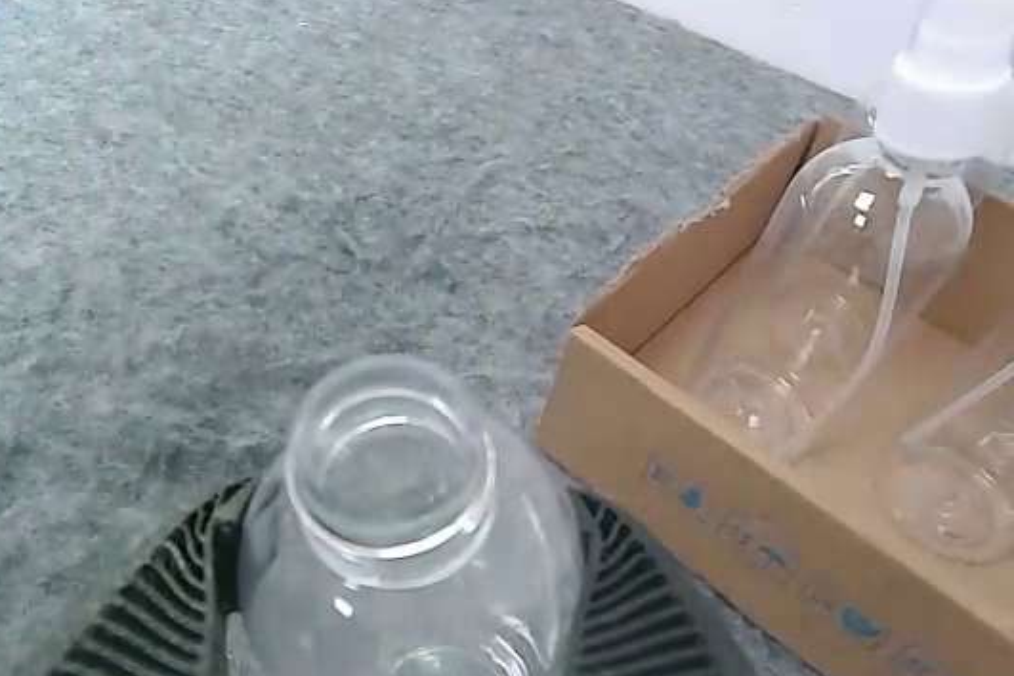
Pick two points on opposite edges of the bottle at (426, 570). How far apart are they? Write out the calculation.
True size ≈ 4.6 cm
Edge pixels: (239, 570), (579, 570)
Size in the image = 579 - 239 = 340 px
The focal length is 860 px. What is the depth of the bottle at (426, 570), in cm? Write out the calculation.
Depth = focal length · true size / size in the image = 860 · 4.6 / 340 = 11.6 cm
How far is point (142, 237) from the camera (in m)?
0.30
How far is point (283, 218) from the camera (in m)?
0.32
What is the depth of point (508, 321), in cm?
29.4
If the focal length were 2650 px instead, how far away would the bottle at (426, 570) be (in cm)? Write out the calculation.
Depth = focal length · true size / size in the image = 2650 · 4.6 / 340 = 35.9 cm
